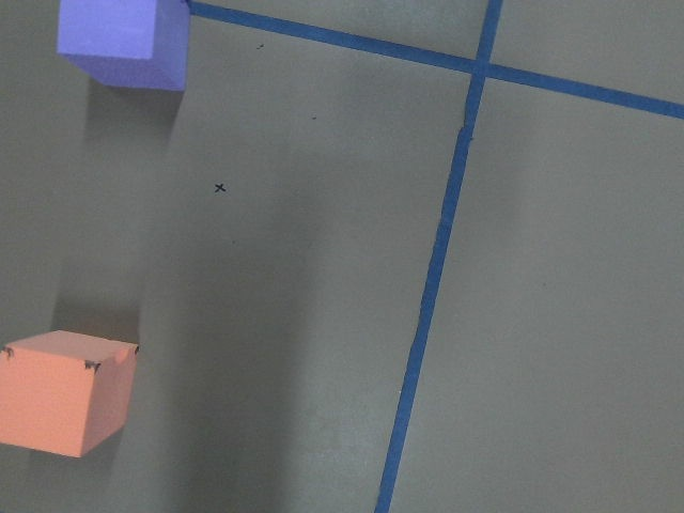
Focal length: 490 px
Pixel (254, 244) lies at roughly 35.9 centimetres from the camera.
The camera is separated from pixel (22, 18) by 35.9 centimetres.
Pixel (535, 302) appears at a camera distance of 35.8 centimetres.
